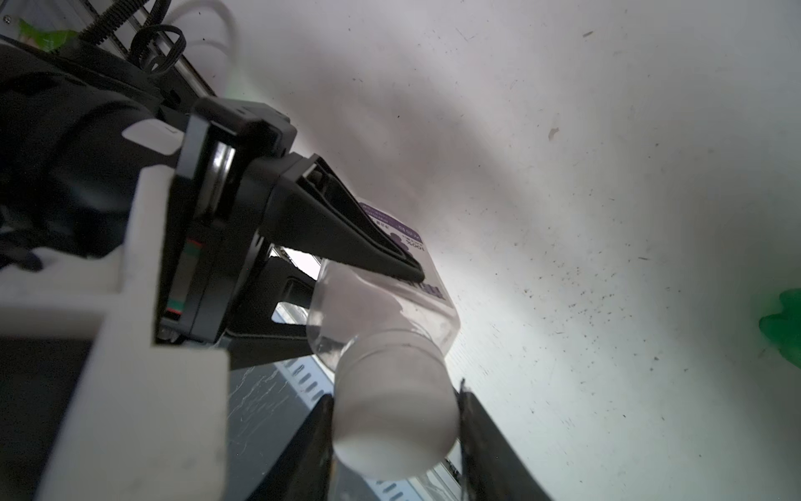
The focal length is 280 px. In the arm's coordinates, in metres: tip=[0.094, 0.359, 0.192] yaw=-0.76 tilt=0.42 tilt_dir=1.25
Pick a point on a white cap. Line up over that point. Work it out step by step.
White cap: pixel (396, 409)
Spot straight below the gripper: (400, 407)
Offset right in the picture ~ 0.001 m
Offset up in the picture ~ 0.008 m
Picture right, in the arm's axes = (cos(yaw), sin(yaw)) = (cos(-0.76), sin(-0.76)) = (0.725, -0.689)
Picture up, in the arm's axes = (-sin(yaw), cos(yaw)) = (0.689, 0.725)
Move = offset right * picture right + offset up * picture up = 0.001 * (0.725, -0.689) + 0.008 * (0.689, 0.725) = (0.006, 0.005) m
Target = tip + move = (0.094, 0.359) + (0.006, 0.005) = (0.100, 0.364) m
Length of the move = sqrt(0.006**2 + 0.005**2) = 0.008 m
Already lined up (within 0.02 m)? 0.008 < 0.02, so yes
